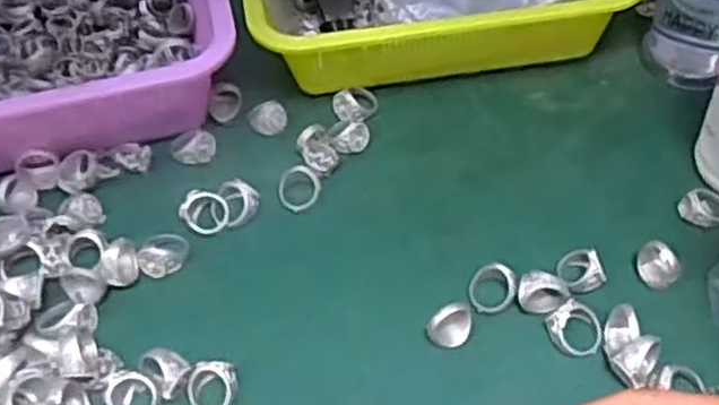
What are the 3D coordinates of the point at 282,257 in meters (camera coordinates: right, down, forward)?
(-0.046, 0.032, 0.508)

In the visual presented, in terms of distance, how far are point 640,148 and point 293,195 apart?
0.753 ft

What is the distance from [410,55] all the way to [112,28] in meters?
0.207

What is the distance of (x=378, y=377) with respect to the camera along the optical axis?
44.7 centimetres

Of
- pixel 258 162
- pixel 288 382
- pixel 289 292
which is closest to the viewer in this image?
pixel 288 382

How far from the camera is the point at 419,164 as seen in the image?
1.784 ft

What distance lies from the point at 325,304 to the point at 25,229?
0.182m

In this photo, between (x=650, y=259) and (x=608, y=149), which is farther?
(x=608, y=149)

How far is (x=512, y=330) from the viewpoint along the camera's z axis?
0.458 meters

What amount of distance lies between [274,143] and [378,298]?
0.135m

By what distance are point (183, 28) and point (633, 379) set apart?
37.9cm

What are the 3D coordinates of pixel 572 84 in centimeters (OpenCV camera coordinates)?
(14.9, -8.3, 57.3)

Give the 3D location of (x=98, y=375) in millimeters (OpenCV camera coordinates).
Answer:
(-134, 89, 448)

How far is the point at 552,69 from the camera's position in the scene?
22.84 inches

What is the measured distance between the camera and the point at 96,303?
1.581ft

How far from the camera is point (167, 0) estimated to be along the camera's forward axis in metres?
0.607

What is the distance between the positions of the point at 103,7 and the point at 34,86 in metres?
0.078

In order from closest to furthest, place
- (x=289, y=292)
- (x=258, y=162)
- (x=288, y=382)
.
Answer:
(x=288, y=382) → (x=289, y=292) → (x=258, y=162)

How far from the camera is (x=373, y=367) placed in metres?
0.451

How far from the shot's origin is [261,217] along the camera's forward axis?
0.520 metres

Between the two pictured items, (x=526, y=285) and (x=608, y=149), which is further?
(x=608, y=149)

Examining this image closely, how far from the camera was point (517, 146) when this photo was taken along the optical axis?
1.800 feet

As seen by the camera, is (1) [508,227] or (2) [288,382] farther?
(1) [508,227]
